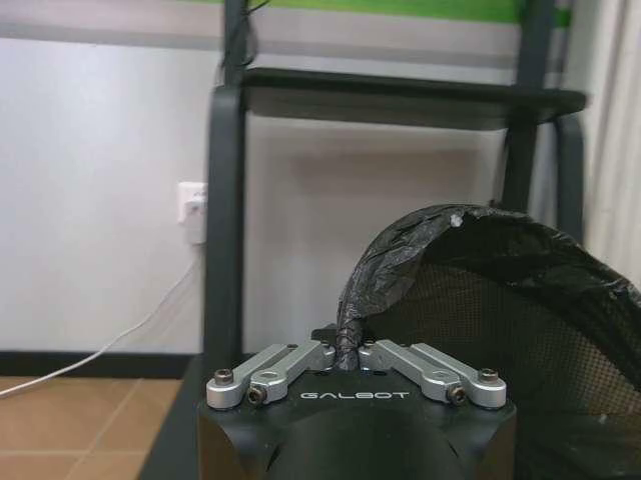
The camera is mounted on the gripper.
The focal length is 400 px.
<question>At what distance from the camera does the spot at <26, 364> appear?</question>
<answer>Around 83.8 cm</answer>
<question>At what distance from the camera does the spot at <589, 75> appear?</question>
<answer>Around 67.6 cm</answer>
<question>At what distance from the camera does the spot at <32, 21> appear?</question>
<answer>Around 72.9 cm</answer>
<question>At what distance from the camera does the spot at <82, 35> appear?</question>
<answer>Around 73.9 cm</answer>
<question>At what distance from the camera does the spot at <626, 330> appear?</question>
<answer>Around 25.1 cm</answer>
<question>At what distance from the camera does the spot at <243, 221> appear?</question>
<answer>Around 67.7 cm</answer>
